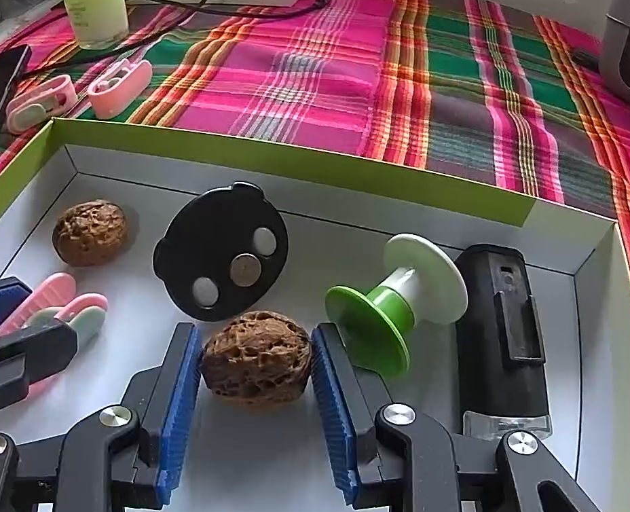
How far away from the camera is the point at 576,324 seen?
139 millimetres

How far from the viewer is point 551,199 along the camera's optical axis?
18.1 centimetres

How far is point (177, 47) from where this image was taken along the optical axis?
25.4 centimetres

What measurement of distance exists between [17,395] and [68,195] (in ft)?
0.37

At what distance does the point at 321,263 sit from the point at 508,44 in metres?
0.27

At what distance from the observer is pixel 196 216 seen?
12.5 centimetres

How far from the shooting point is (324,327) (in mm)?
117

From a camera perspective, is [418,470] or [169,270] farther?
[169,270]

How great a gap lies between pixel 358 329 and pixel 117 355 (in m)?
0.08

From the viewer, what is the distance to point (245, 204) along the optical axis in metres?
0.13

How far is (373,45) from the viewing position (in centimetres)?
26.2

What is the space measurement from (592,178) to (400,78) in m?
0.13

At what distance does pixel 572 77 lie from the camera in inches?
10.36

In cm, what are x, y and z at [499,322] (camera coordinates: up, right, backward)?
(-2.0, 5.6, -11.7)

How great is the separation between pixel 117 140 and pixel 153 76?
10.4cm

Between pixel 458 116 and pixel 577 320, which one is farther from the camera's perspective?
pixel 458 116

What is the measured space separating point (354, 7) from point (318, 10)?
0.106 ft

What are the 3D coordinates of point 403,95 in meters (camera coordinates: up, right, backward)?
(0.089, 0.052, -0.220)

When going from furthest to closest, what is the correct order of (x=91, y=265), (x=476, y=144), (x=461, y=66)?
(x=461, y=66) → (x=476, y=144) → (x=91, y=265)

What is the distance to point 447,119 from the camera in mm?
210

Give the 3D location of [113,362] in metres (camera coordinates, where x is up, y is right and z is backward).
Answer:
(-0.038, -0.067, -0.127)

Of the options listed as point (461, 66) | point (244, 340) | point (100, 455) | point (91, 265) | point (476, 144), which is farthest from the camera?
point (461, 66)
